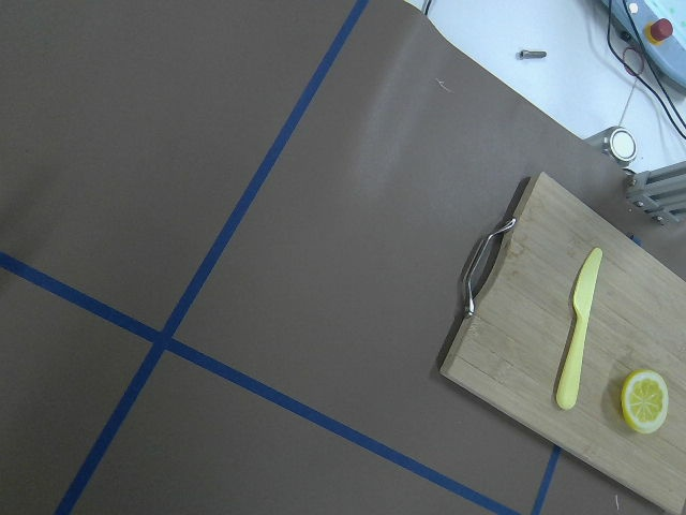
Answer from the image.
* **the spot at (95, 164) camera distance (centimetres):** 40.5
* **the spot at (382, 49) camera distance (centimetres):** 49.9
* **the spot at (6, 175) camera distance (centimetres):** 38.4
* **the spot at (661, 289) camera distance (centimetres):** 56.5
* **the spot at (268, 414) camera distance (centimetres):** 42.7
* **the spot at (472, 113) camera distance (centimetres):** 52.5
